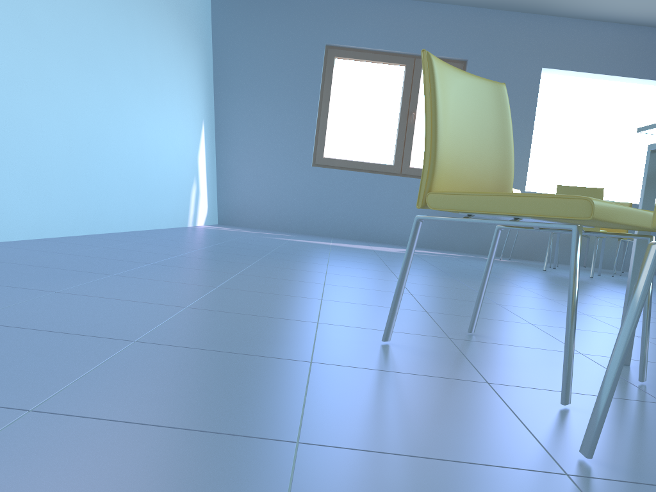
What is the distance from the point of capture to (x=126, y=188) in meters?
3.63

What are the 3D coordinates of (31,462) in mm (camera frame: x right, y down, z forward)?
(-319, 233, 610)

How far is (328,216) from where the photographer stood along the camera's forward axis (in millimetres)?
5949

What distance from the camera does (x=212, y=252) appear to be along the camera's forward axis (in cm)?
305

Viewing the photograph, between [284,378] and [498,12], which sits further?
[498,12]

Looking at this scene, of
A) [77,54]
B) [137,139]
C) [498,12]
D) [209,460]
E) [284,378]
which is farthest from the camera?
[498,12]

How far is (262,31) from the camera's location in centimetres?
583

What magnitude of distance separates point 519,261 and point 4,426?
17.5 ft

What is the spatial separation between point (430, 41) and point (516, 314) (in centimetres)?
444

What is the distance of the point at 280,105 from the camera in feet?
19.3

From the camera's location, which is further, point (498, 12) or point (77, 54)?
point (498, 12)

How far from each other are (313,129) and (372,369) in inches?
197

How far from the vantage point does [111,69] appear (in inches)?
128

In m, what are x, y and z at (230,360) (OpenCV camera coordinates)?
(-0.19, 0.22, 1.08)

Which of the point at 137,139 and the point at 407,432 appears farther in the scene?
the point at 137,139

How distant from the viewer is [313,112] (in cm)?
588

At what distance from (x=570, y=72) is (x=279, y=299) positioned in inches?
205

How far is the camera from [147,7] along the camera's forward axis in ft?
12.6

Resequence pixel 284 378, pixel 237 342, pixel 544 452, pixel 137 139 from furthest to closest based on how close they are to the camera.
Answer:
pixel 137 139, pixel 237 342, pixel 284 378, pixel 544 452

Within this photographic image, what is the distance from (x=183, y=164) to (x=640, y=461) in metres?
4.31

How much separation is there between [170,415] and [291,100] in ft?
17.7

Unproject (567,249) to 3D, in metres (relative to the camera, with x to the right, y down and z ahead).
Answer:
(2.51, 0.04, 5.93)

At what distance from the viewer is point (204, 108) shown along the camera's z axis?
5.46m
